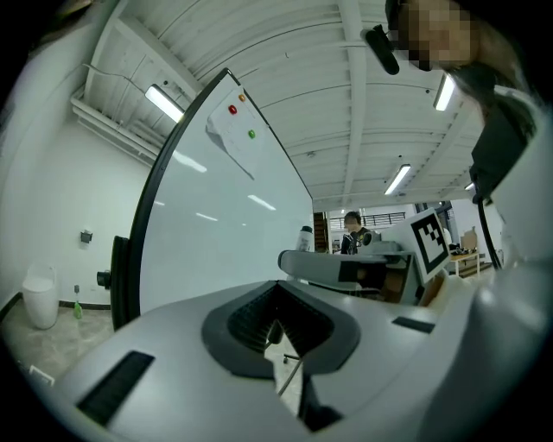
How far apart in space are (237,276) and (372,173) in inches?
111.36

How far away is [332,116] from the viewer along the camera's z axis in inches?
49.01

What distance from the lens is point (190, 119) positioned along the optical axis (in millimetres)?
184

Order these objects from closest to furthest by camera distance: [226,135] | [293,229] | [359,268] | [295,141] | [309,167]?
[359,268], [226,135], [293,229], [295,141], [309,167]

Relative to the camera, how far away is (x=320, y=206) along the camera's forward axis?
3.48 m

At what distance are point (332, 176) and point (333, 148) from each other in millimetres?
740

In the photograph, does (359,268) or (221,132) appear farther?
(221,132)

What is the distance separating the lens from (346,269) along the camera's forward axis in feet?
0.35

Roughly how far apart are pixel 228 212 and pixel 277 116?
5.327 feet

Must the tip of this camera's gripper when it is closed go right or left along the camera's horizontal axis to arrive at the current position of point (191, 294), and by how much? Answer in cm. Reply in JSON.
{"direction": "left", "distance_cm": 15.0}

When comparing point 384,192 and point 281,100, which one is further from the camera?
point 384,192

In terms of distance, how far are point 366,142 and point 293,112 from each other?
3.694 feet

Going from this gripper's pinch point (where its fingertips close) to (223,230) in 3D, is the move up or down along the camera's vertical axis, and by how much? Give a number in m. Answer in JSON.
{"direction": "up", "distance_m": 0.031}

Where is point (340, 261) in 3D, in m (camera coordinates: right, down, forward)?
(0.059, 0.038, 0.109)

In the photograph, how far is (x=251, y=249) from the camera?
0.34 metres

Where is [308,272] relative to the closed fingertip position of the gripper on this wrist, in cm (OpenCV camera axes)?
(2.2, -0.3, 0.8)

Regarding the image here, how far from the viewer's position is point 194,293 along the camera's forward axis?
0.18m

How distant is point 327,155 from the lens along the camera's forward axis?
1.92 metres

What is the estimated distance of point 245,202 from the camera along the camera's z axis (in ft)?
1.09

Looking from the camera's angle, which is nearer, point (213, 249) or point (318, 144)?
point (213, 249)

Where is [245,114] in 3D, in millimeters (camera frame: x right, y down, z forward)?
(-98, -340, 346)

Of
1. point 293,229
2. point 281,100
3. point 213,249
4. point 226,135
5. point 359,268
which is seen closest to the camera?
point 359,268

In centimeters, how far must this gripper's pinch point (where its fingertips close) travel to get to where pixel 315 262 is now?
3.3

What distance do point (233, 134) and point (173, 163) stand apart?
19.3 centimetres

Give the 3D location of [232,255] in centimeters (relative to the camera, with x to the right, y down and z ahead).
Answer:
(-9.7, 8.0, 27.7)

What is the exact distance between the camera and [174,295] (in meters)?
0.15

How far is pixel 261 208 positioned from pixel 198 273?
0.25 meters
